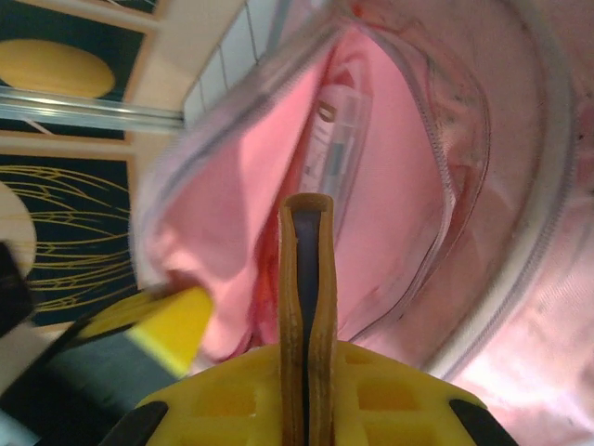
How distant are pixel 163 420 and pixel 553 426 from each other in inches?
6.61

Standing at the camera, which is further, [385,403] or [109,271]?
[109,271]

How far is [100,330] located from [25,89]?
2.244 ft

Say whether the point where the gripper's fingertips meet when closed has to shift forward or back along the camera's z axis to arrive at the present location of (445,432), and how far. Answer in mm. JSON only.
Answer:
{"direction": "back", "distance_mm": 37}

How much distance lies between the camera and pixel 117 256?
70.6 cm

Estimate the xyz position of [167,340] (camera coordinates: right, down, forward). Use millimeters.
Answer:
(-60, 53, 169)

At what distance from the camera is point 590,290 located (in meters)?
0.136

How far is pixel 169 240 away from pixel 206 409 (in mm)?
109

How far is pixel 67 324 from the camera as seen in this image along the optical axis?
638mm

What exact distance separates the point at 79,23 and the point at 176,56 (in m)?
0.147

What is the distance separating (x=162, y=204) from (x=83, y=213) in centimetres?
65.1

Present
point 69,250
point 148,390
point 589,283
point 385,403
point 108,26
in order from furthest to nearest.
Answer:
1. point 69,250
2. point 108,26
3. point 148,390
4. point 589,283
5. point 385,403

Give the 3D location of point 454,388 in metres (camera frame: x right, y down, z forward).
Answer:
(0.028, 0.029, 0.066)

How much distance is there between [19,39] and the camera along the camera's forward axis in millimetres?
539

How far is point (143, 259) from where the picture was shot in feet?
0.538

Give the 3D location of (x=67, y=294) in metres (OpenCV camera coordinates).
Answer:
(-0.409, 0.119, 0.647)

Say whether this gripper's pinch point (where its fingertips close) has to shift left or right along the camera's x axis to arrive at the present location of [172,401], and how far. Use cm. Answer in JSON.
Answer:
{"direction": "left", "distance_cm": 2.4}

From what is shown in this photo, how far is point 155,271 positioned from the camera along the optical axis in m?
0.170

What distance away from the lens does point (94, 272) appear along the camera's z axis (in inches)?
26.72

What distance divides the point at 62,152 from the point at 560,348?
2.622 ft

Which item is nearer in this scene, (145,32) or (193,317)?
(193,317)

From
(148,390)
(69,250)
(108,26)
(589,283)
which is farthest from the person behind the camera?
(69,250)

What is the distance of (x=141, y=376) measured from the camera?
0.169 m

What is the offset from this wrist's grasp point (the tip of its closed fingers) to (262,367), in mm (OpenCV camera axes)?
(-9, -5, -17)

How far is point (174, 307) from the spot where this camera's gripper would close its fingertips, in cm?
10.3

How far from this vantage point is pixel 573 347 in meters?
0.142

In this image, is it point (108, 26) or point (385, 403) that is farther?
point (108, 26)
